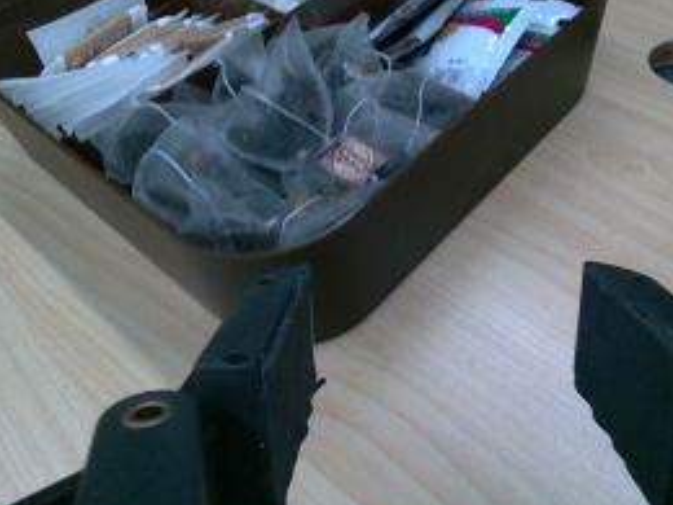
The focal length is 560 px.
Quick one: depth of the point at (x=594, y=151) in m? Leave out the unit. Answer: 0.28
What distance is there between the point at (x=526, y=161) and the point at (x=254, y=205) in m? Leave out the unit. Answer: 0.14
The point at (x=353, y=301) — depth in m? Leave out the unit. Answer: 0.22
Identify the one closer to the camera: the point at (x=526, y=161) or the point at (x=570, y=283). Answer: point at (x=570, y=283)
